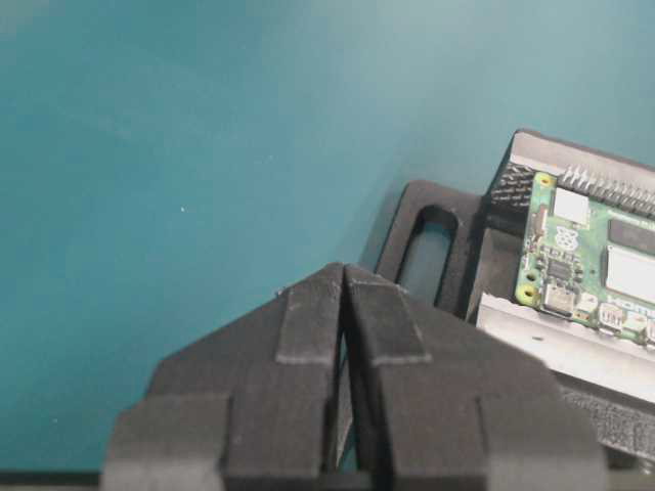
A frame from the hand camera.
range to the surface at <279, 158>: 28 cm
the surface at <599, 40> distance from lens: 36 cm
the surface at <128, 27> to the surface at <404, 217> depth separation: 7 cm
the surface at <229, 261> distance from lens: 25 cm
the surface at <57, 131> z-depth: 28 cm
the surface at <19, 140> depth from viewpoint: 28 cm
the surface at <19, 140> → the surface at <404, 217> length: 17 cm
